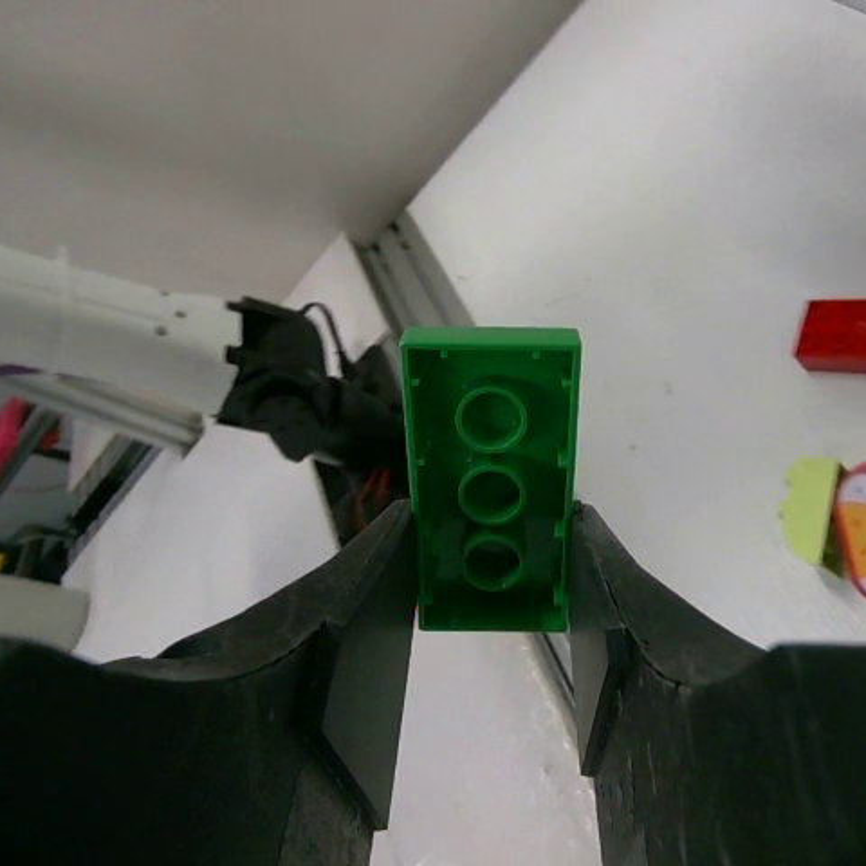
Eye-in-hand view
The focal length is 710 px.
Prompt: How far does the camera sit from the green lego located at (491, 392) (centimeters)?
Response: About 12.8 centimeters from the camera.

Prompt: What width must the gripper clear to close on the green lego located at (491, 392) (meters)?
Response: Approximately 0.031 meters.

